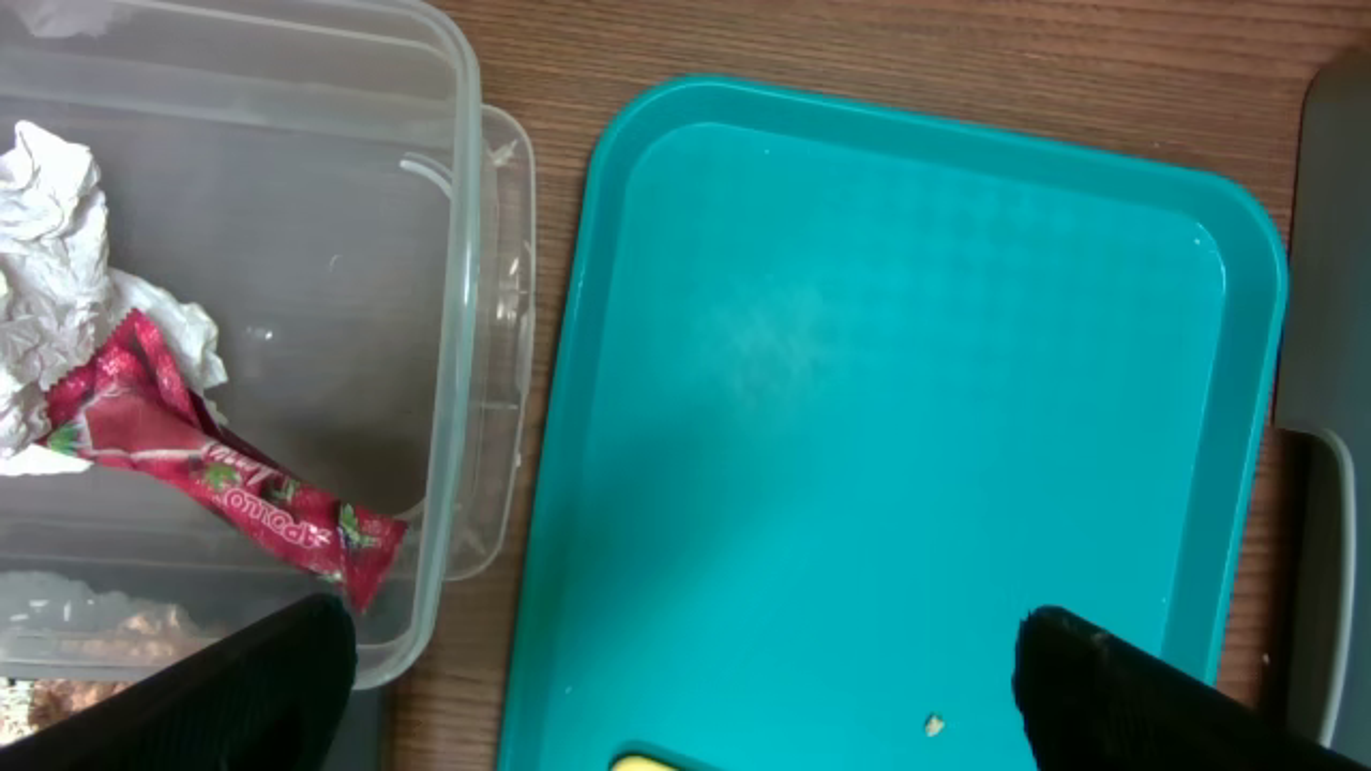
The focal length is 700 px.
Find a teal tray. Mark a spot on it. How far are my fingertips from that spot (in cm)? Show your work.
Where the fingertips would meet: at (680, 633), depth ≈ 9.5 cm
Teal tray: at (900, 386), depth ≈ 30.1 cm
Forward = object depth - fingertip depth = 30.1 - 9.5 = 20.6 cm
Right of the fingertips ≈ 9.3 cm
Down from the fingertips ≈ -3.4 cm
Straight-line distance = sqrt(forward^2 + right^2 + down^2) = sqrt(20.6^2 + 9.3^2 + (-3.4)^2) = 22.9 cm
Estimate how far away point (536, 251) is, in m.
0.29
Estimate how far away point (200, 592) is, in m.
0.27
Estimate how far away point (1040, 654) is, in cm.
9.0
